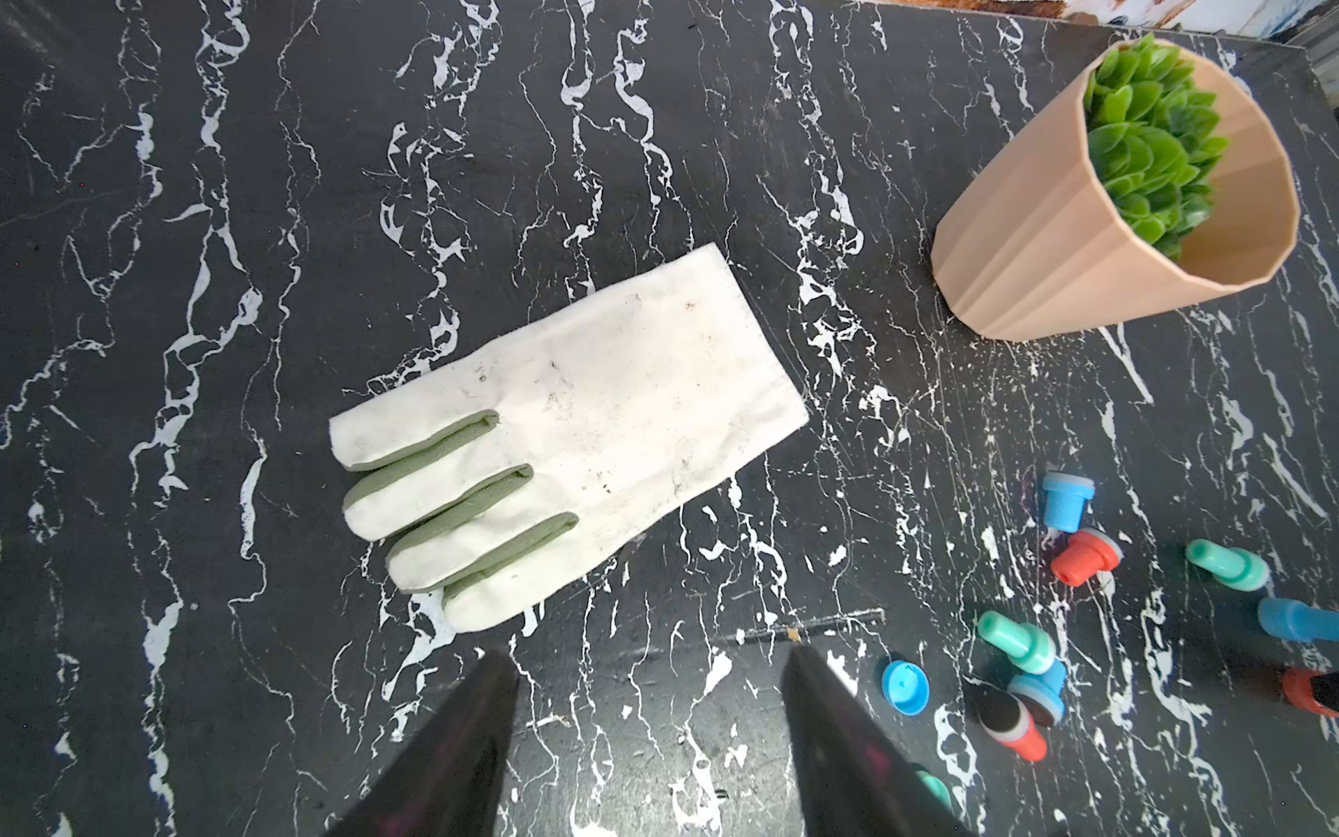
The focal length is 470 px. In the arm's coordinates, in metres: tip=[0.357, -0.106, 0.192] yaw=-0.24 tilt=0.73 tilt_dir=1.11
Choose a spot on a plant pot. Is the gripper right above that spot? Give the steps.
Plant pot: pixel (1043, 266)
Going straight down, the gripper lands at: (595, 581)
Gap right in the picture ≈ 0.240 m
Gap up in the picture ≈ 0.162 m
Picture right, in the arm's axes = (cos(yaw), sin(yaw)) = (cos(-0.24), sin(-0.24)) = (0.971, -0.238)
Picture up, in the arm's axes = (-sin(yaw), cos(yaw)) = (0.238, 0.971)
Move = gap right * picture right + gap up * picture up = 0.240 * (0.971, -0.238) + 0.162 * (0.238, 0.971) = (0.272, 0.100) m
New position = tip + move = (0.357, -0.106) + (0.272, 0.100) = (0.629, -0.006) m
Distance to move = sqrt(0.272^2 + 0.100^2) = 0.290 m
Lined up (within 0.02 m)? 0.290 >= 0.02, so no
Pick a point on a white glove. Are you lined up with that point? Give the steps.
White glove: pixel (611, 408)
Going straight down, the gripper lands at: (595, 581)
Gap right in the picture ≈ 0.006 m
Gap up in the picture ≈ 0.092 m
Picture right, in the arm's axes = (cos(yaw), sin(yaw)) = (cos(-0.24), sin(-0.24)) = (0.971, -0.238)
Picture up, in the arm's axes = (-sin(yaw), cos(yaw)) = (0.238, 0.971)
Move = gap right * picture right + gap up * picture up = 0.006 * (0.971, -0.238) + 0.092 * (0.238, 0.971) = (0.028, 0.088) m
New position = tip + move = (0.357, -0.106) + (0.028, 0.088) = (0.385, -0.018) m
Distance to move = sqrt(0.028^2 + 0.088^2) = 0.092 m
Lined up (within 0.02 m)? 0.092 >= 0.02, so no
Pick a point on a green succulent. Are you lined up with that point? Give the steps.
Green succulent: pixel (1155, 152)
Going straight down, the gripper lands at: (595, 581)
Gap right in the picture ≈ 0.264 m
Gap up in the picture ≈ 0.197 m
Picture right, in the arm's axes = (cos(yaw), sin(yaw)) = (cos(-0.24), sin(-0.24)) = (0.971, -0.238)
Picture up, in the arm's axes = (-sin(yaw), cos(yaw)) = (0.238, 0.971)
Move = gap right * picture right + gap up * picture up = 0.264 * (0.971, -0.238) + 0.197 * (0.238, 0.971) = (0.303, 0.128) m
New position = tip + move = (0.357, -0.106) + (0.303, 0.128) = (0.660, 0.022) m
Distance to move = sqrt(0.303^2 + 0.128^2) = 0.329 m
Lined up (within 0.02 m)? 0.329 >= 0.02, so no
